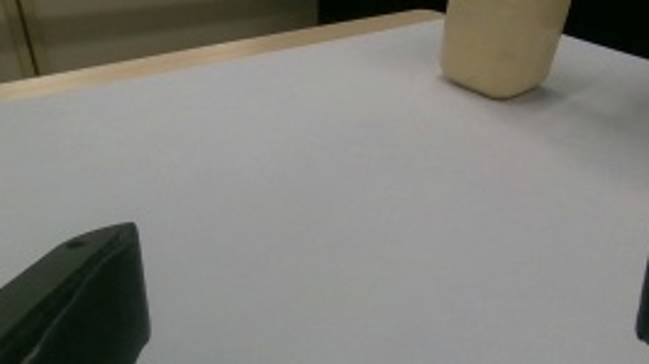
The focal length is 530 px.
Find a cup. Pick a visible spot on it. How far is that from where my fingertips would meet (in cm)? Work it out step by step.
Where the fingertips would meet: pixel (385, 243), depth ≈ 11.4 cm
Cup: pixel (508, 1), depth ≈ 41.4 cm
Forward = object depth − fingertip depth = 41.4 − 11.4 = 30.0 cm
Right of the fingertips ≈ 12.3 cm
Down from the fingertips ≈ -17.0 cm
Straight-line distance = √(forward² + right² + down²) = √(30.0² + 12.3² + (-17.0)²) = 36.6 cm
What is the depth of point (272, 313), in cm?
23.8
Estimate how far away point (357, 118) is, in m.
0.412
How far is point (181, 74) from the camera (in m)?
0.463
